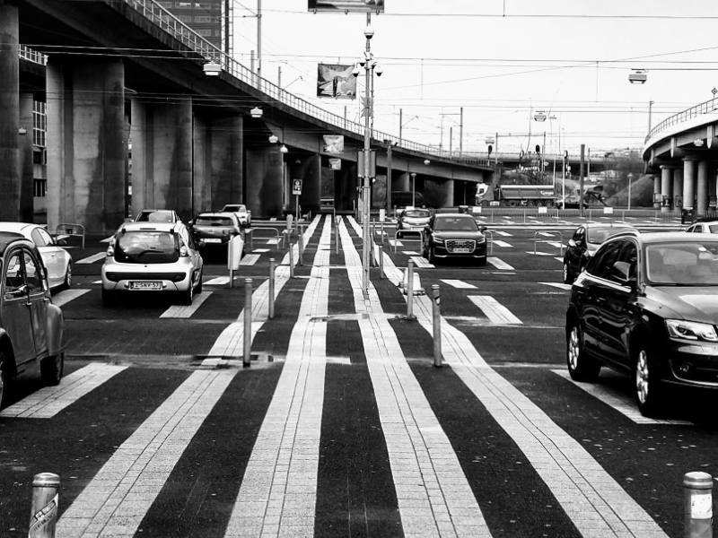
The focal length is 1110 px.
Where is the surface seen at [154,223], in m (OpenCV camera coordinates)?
(-4.12, -0.91, 22.39)

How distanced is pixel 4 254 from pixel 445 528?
561 centimetres

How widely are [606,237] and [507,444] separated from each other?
1984cm

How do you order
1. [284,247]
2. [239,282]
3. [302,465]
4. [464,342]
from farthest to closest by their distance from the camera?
[284,247] → [239,282] → [464,342] → [302,465]

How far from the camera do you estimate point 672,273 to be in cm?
1076

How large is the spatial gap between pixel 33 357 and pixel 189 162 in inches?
2169

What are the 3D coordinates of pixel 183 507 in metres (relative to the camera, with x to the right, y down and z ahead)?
(-1.05, 1.43, 6.65)

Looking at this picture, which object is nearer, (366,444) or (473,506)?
(473,506)

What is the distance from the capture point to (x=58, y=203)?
49.9 meters

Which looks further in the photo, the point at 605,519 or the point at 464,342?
the point at 464,342

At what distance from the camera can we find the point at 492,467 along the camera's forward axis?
308 inches

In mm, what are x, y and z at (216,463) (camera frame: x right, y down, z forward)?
(-1013, 1383, 7906)

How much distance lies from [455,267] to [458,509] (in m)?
28.6

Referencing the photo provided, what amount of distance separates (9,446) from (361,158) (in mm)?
17557

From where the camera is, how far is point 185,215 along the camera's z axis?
64.6 m

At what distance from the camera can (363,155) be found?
82.3ft

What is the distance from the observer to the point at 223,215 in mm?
37656

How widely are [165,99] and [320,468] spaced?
56967 millimetres

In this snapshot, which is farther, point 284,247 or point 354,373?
point 284,247

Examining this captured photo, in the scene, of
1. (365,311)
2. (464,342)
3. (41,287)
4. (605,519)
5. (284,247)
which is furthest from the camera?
(284,247)

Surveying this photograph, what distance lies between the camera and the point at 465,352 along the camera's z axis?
15586 millimetres

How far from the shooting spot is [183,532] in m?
6.14

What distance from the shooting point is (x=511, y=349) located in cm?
1609
